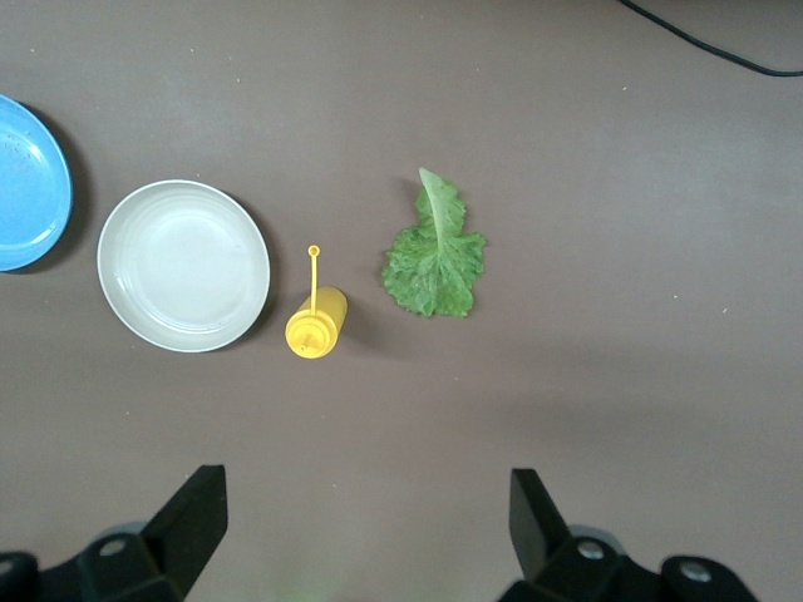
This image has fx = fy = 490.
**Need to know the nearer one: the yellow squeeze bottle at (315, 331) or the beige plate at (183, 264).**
The yellow squeeze bottle.

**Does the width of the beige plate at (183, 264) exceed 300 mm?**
No.

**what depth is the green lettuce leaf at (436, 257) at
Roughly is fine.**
About 554 mm.

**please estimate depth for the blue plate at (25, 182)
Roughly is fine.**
About 545 mm.

